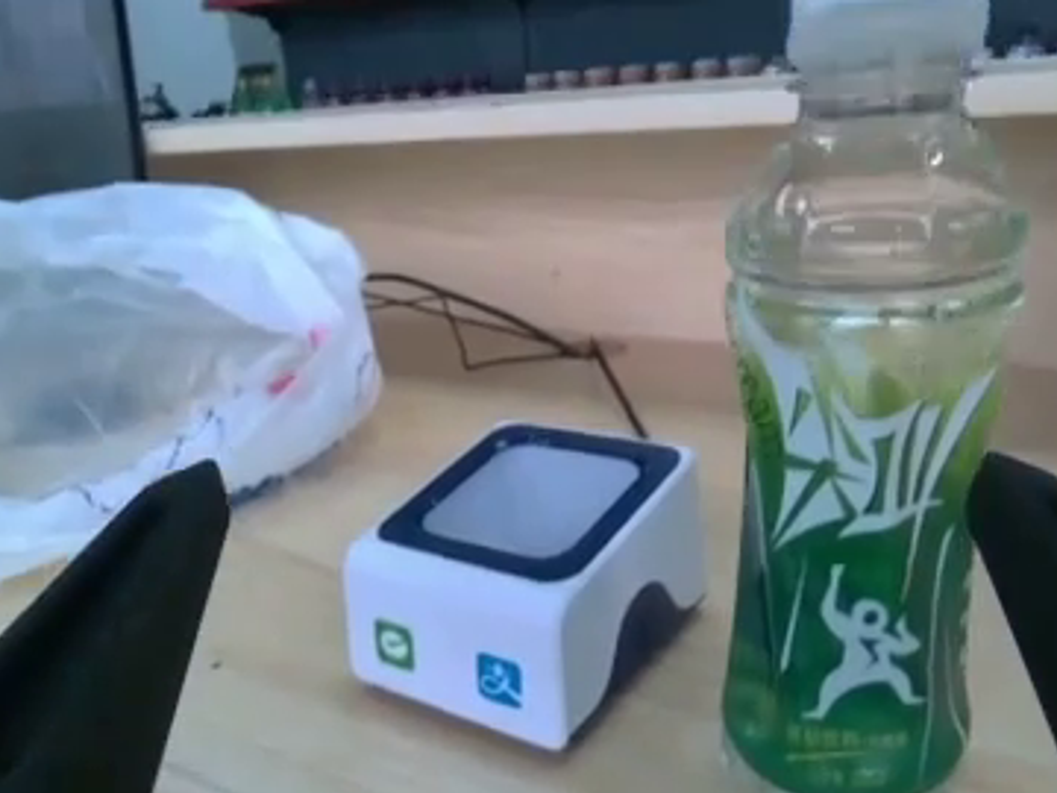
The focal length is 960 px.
**width of the white barcode scanner?
Options: 0.134 meters | 0.284 meters | 0.604 meters**
0.134 meters

**Give an estimate of the distance between the white shopping bag and the green-label bottle.
Options: 0.616 meters | 0.416 meters | 0.911 meters**
0.616 meters

**Hey, which is nearer the camera, the white shopping bag or the green-label bottle?
Options: the green-label bottle | the white shopping bag**
the green-label bottle

